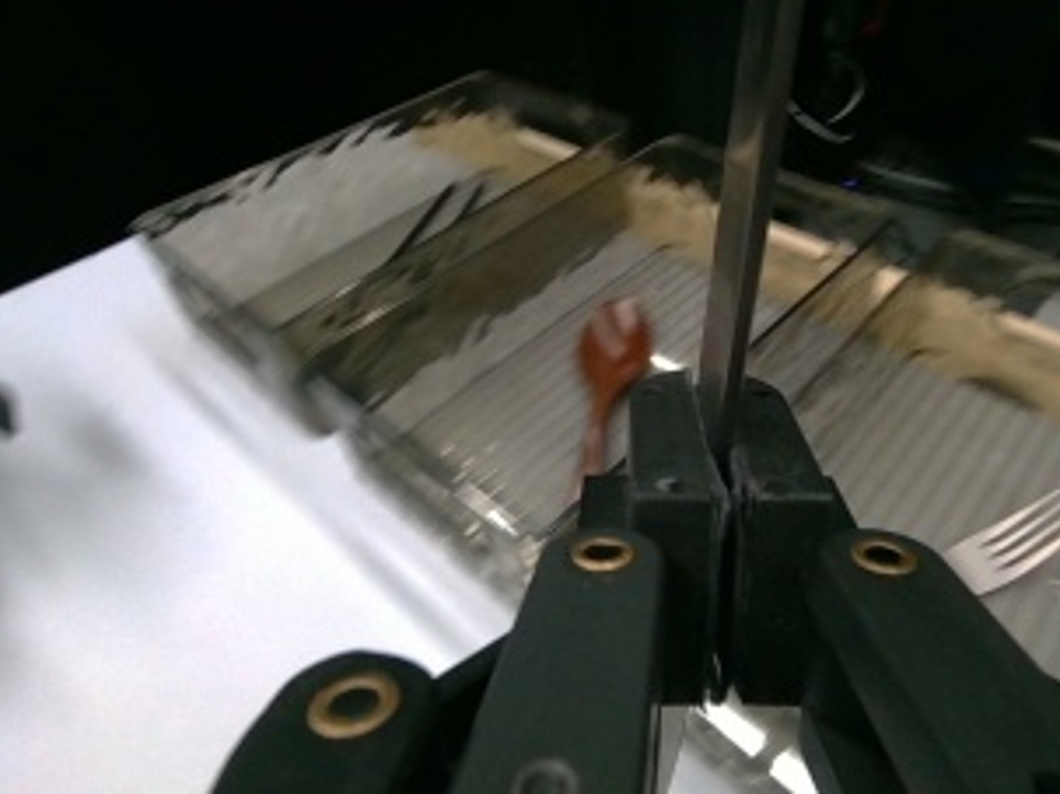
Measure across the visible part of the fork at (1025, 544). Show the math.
Real size ≈ 2.4 cm
Edges: (1009, 515), (1036, 564)
Apparent size = √((1036 - 1009)² + (564 - 515)²) = 56 px
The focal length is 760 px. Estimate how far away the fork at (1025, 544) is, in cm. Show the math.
Distance from the camera = focal length × real size / apparent size = 760 × 2.4 / 56 = 32.6 cm
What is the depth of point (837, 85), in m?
1.699
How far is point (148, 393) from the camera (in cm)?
43.8
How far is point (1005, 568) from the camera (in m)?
0.318
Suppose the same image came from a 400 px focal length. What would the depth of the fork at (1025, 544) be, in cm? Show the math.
Distance from the camera = focal length × real size / apparent size = 400 × 2.4 / 56 = 17.1 cm
